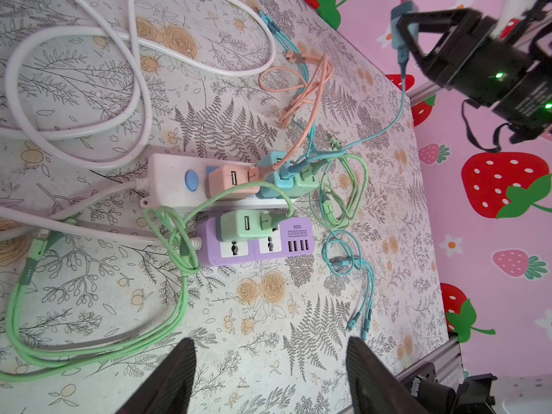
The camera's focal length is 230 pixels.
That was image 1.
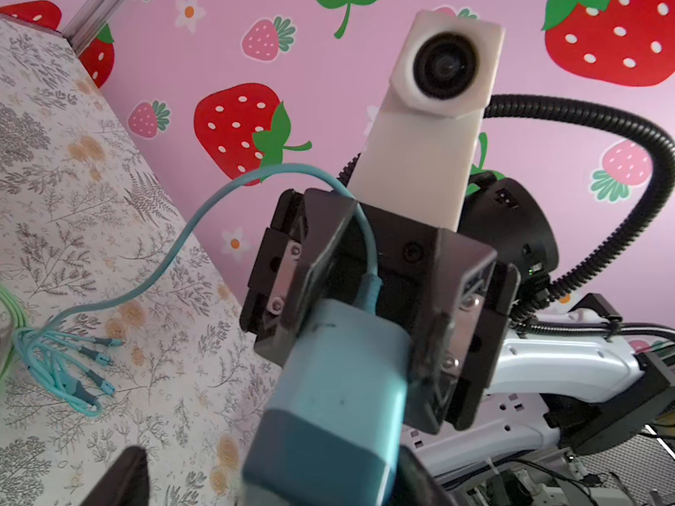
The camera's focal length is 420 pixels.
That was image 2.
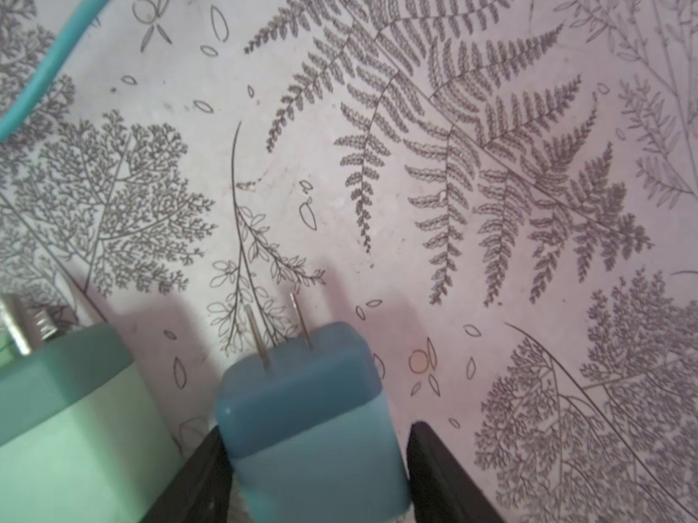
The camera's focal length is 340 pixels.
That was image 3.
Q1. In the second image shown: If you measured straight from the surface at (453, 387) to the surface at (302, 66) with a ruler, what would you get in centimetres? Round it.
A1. 64cm

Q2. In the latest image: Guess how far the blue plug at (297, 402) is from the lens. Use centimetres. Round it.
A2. 8cm

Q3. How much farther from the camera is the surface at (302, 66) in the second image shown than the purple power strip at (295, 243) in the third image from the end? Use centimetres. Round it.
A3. 39cm

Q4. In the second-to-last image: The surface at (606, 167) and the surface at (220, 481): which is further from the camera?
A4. the surface at (606, 167)

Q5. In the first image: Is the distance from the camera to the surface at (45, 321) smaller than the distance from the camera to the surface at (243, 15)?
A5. yes

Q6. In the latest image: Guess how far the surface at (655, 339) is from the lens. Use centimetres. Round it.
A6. 14cm

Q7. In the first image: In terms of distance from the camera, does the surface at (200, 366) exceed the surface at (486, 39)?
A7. no

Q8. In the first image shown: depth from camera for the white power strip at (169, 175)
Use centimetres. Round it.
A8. 23cm

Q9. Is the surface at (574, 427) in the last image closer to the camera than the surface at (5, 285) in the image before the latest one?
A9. yes

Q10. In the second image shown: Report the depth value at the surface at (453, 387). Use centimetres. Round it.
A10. 17cm

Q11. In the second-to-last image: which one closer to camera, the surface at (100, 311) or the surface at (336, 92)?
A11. the surface at (100, 311)

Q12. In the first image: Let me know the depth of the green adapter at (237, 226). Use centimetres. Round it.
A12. 21cm

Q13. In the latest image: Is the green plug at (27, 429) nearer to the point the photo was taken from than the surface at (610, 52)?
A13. yes

